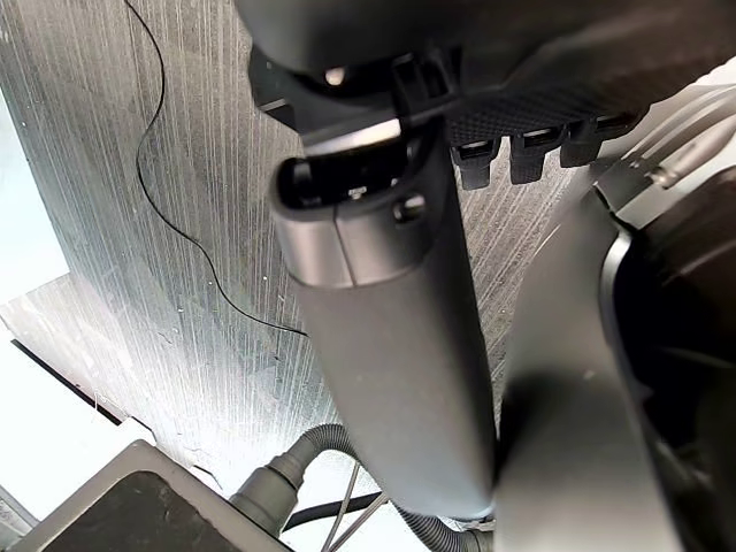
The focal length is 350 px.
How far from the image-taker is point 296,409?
1.04m

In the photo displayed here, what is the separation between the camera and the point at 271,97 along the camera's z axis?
58mm

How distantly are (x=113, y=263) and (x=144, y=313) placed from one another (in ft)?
0.58

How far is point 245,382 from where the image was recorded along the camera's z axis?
1.08 meters

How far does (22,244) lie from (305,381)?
102.5cm

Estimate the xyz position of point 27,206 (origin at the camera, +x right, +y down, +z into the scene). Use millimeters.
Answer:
(-1079, -228, 1056)

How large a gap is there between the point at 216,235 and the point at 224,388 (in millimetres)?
577

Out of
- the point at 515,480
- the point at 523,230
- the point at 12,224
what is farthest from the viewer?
the point at 12,224

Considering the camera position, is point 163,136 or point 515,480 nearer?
point 515,480

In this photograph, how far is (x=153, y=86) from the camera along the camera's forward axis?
685 millimetres

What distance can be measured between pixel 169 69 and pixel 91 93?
0.925 ft

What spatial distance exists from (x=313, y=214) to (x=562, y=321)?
6.0cm

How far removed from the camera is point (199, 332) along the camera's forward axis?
1.05 meters

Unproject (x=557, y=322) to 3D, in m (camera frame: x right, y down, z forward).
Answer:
(0.040, 0.009, 0.077)

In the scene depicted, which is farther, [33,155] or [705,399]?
[33,155]

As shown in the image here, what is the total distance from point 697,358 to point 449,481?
8.1 cm

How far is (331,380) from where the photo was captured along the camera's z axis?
0.06 meters

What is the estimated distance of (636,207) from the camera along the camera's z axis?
12.2cm

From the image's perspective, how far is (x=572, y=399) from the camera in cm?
6.6

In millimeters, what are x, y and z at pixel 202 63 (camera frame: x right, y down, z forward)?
(-304, -381, 610)

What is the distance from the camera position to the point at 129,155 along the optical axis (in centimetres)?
81.5

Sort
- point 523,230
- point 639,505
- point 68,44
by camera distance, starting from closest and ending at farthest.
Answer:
point 639,505
point 523,230
point 68,44

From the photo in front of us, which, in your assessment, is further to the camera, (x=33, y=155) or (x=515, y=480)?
(x=33, y=155)
